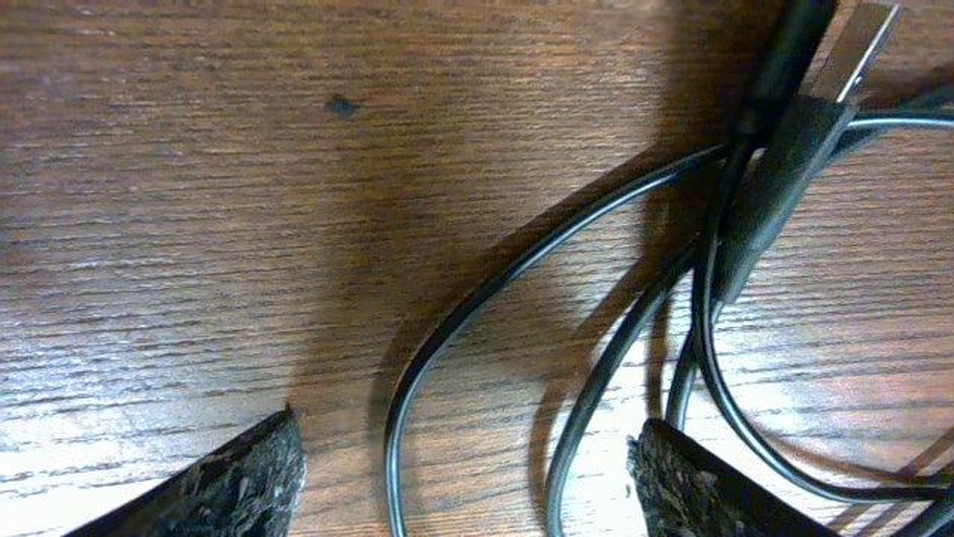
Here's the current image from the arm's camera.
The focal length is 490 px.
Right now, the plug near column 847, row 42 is 0.09 m from the gripper tips.
